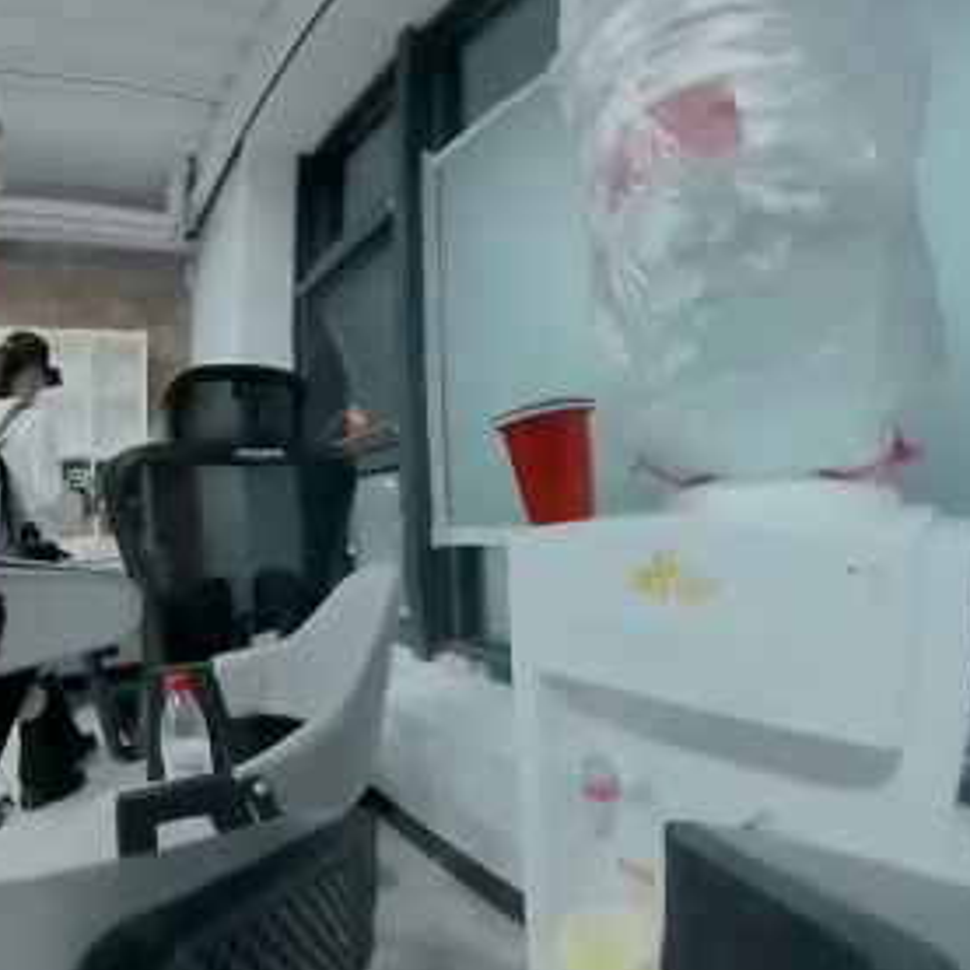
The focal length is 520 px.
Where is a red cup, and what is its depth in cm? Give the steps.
Location: (548, 439)
Opposite edges: (544, 404), (544, 523)
Size in the image = 523 - 404 = 119 px
Real size ≈ 8.1 cm
Depth = focal length * real size / size in the image = 520 * 8.1 / 119 = 35.4 cm
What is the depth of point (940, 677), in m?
0.198
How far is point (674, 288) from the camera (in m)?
0.310
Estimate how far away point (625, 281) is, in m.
0.336
